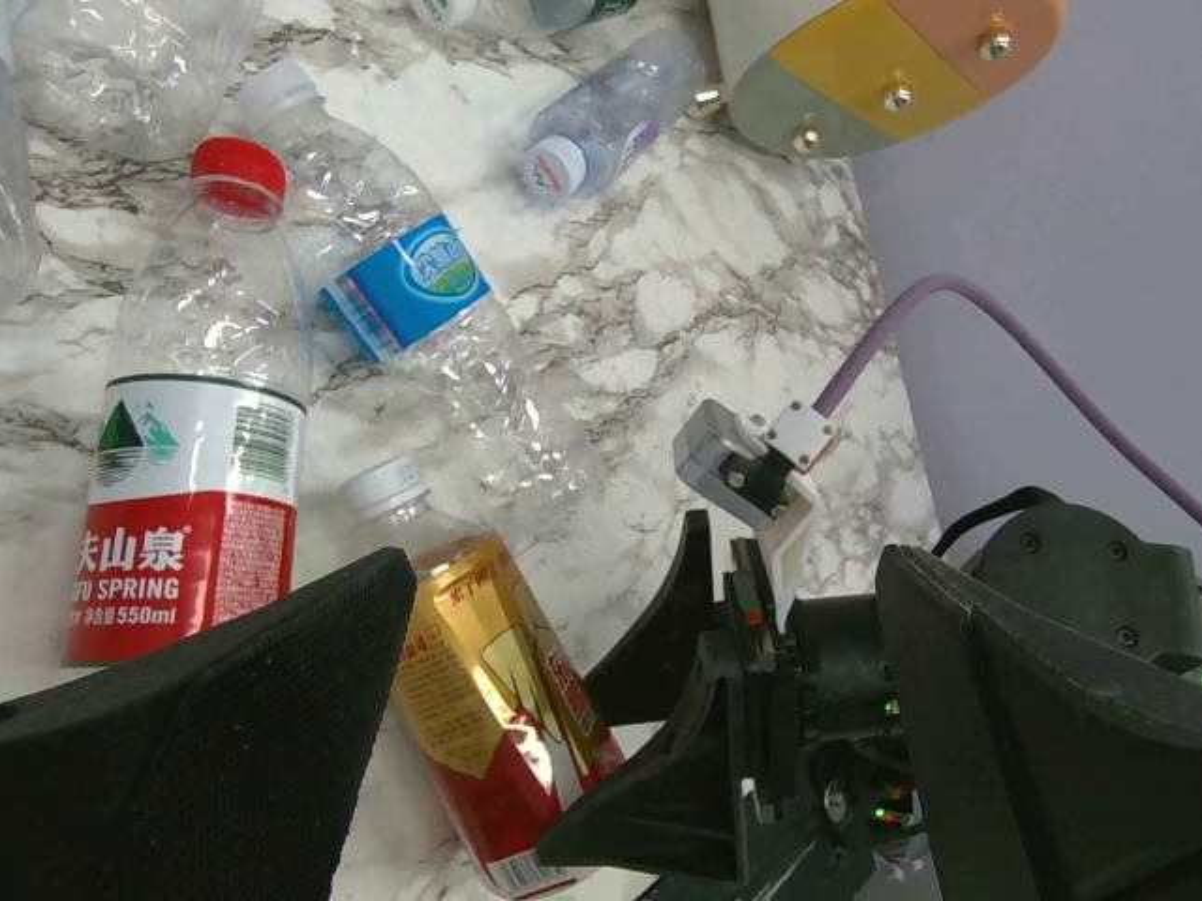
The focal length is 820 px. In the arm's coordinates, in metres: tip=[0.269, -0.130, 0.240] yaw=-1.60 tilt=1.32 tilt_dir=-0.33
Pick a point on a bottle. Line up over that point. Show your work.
Bottle: pixel (184, 564)
Going straight down, the gripper lands at: (164, 638)
Gap right in the picture ≈ -0.018 m (measured parallel to the ground, though from here the point appears right of the landing spot)
Gap up in the picture ≈ 0.016 m
Picture right, in the arm's axes = (cos(yaw), sin(yaw)) = (cos(-1.60), sin(-1.60)) = (-0.029, -1.000)
Picture up, in the arm's axes = (-sin(yaw), cos(yaw)) = (1.000, -0.029)
Move = gap right · picture right + gap up · picture up = -0.018 · (-0.029, -1.000) + 0.016 · (1.000, -0.029) = (0.017, 0.018) m
New position = tip + move = (0.269, -0.130) + (0.017, 0.018) = (0.286, -0.112) m
Length of the move = √(0.017² + 0.018²) = 0.025 m
Lined up before moving (within 0.02 m)? 0.025 ≥ 0.02, so no
